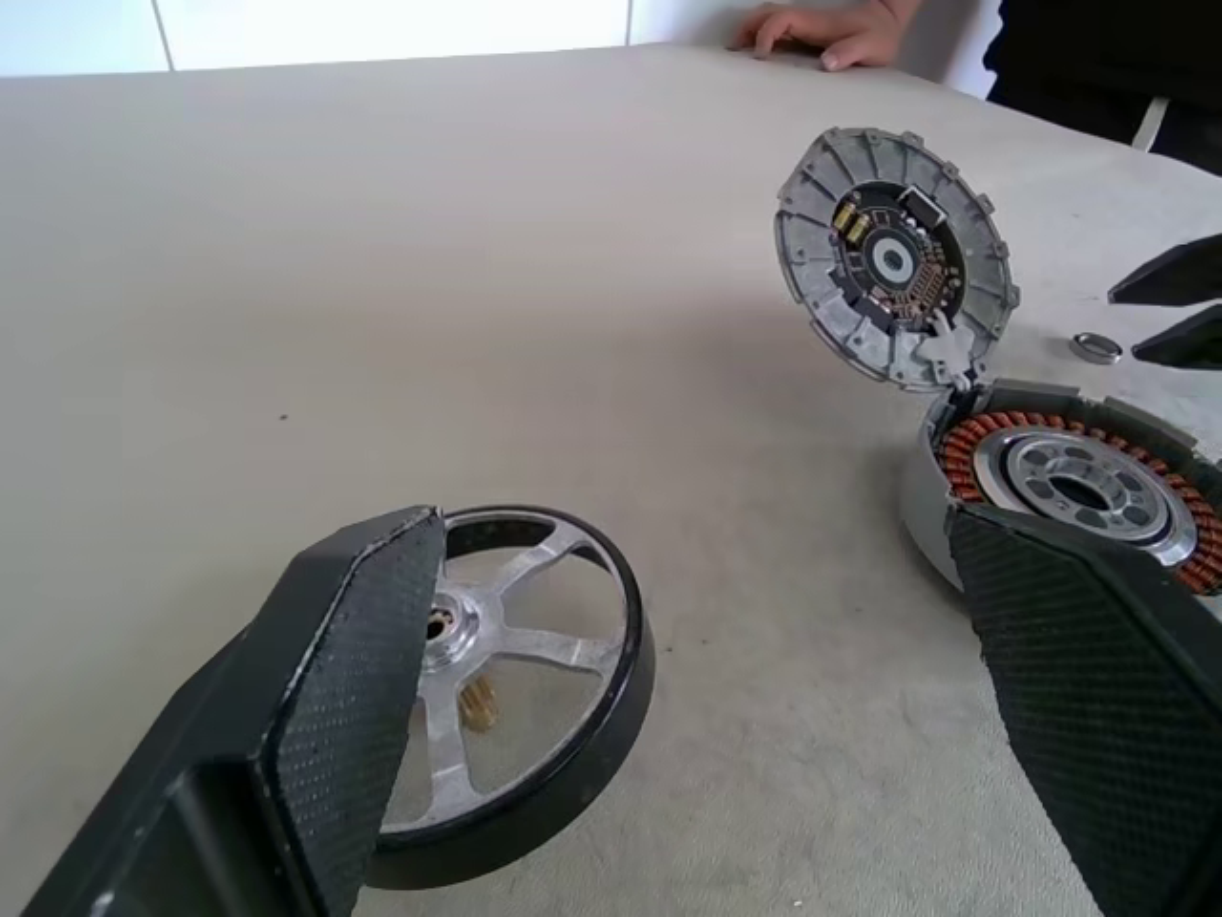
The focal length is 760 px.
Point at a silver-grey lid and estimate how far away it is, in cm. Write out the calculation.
Location: (892, 253)
Edge pixels: (791, 176), (996, 340)
Apparent size = sqrt((996 - 791)**2 + (340 - 176)**2) = 263 px
Actual size ~ 7.8 cm
Depth = focal length * actual size / apparent size = 760 * 7.8 / 263 = 22.5 cm
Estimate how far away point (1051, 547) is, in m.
0.078
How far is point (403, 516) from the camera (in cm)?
9.3
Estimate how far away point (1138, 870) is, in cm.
6.5
